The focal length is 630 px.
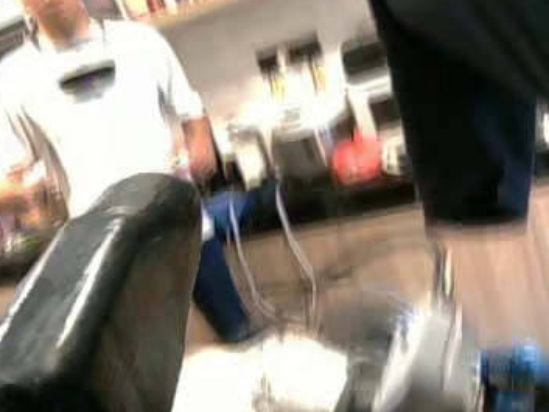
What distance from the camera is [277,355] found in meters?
0.348

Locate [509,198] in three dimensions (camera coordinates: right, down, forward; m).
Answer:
(0.224, -0.007, 0.574)

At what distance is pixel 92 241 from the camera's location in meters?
0.073

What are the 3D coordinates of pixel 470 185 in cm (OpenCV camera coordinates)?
(18.7, -1.9, 58.0)

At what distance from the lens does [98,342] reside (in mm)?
65

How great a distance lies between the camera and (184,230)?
0.090m

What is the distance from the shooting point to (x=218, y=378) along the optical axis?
34.7 cm

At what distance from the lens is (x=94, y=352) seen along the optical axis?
6.4cm

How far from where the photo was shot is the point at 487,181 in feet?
1.888

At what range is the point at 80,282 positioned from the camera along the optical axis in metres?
0.068

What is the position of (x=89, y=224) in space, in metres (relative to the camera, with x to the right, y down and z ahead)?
(-0.021, 0.002, 0.077)

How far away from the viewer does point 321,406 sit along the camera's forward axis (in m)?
0.320
